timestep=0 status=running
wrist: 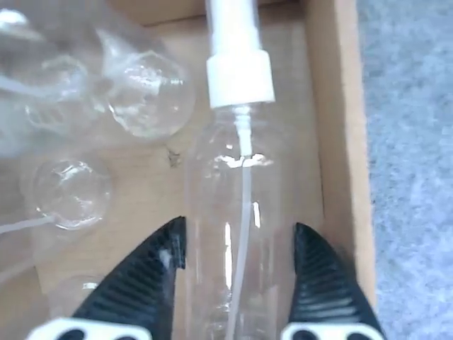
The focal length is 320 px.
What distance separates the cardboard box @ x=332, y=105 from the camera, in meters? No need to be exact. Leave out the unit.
0.10
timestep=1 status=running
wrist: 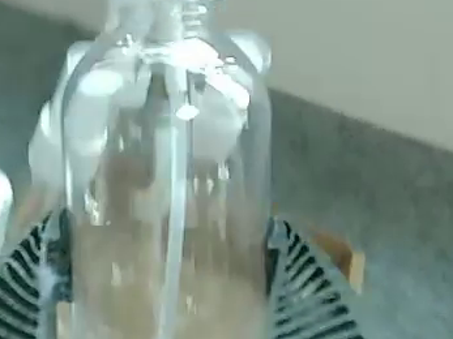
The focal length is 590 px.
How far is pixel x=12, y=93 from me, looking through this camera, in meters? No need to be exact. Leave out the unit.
0.37
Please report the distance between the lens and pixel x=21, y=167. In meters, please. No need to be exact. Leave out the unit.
0.33
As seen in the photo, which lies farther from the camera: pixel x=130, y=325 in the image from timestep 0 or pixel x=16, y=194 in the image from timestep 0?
pixel x=16, y=194 in the image from timestep 0
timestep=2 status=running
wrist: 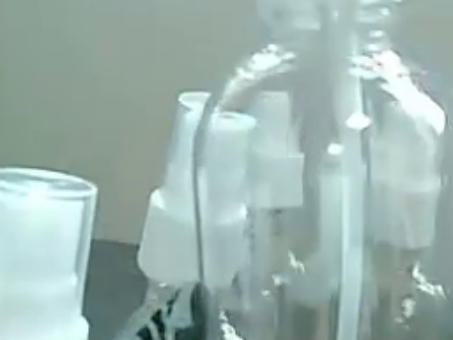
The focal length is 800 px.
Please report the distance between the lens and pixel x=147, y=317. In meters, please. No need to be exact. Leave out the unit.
0.12
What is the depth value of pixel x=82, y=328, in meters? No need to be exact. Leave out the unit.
0.14
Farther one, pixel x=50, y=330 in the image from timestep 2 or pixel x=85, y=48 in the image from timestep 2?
pixel x=85, y=48 in the image from timestep 2
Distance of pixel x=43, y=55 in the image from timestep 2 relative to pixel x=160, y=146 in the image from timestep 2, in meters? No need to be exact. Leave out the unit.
0.09
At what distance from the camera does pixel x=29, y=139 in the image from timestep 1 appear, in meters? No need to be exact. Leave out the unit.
0.35
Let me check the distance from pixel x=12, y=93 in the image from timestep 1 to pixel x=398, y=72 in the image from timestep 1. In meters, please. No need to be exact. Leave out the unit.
0.25
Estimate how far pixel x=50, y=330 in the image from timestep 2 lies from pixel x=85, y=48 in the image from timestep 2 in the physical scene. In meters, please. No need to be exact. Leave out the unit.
0.35
